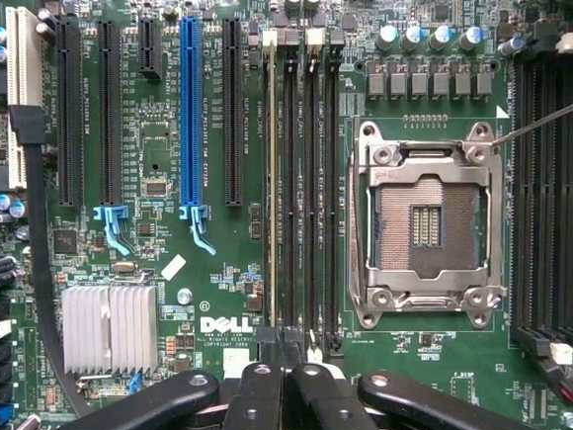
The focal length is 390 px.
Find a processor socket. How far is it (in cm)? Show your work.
Position in the image: (427, 198)
Edge pixels: (425, 143), (427, 312)
Apparent span = sqrt((427 - 425)^2 + (312 - 143)^2) = 169 px
Real span ≈ 8.3 cm
Distance from the camera = focal length * real span / apparent span = 390 * 8.3 / 169 = 19.2 cm
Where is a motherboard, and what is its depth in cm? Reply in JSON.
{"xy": [271, 156], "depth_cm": 18.8}
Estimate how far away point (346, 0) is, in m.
0.192
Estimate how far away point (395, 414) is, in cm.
9.3
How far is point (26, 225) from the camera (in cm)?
19.8
